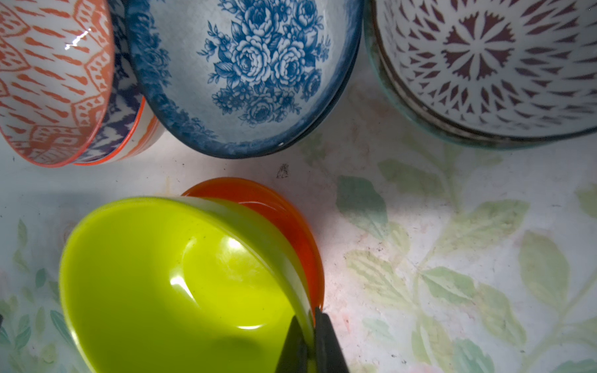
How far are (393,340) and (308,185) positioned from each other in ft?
0.428

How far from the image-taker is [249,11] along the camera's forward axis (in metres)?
0.145

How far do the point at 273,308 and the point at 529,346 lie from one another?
176 millimetres

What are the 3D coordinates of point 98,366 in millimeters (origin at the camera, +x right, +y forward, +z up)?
(-91, 101, -77)

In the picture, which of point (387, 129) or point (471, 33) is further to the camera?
point (387, 129)

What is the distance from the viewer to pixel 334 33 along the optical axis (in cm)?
11.8

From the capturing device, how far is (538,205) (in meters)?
0.138

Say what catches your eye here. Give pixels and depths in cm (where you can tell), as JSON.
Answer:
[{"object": "lime-green bowl", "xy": [176, 293], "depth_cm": 13.0}, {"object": "plain orange bowl", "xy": [293, 224]}, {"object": "brown-lattice bowl", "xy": [499, 59], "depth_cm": 12.0}]

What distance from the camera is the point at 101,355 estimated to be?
0.340 ft

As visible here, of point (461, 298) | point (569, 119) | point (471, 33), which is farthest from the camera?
point (461, 298)

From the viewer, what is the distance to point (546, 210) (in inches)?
5.40

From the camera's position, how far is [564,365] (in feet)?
0.453

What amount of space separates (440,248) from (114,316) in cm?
19.9

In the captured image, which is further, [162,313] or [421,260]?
[421,260]

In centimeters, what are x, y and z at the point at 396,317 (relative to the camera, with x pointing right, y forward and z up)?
(7.5, 16.5, -9.4)

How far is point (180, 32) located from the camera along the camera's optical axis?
0.137 metres

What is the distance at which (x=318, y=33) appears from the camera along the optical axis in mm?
134
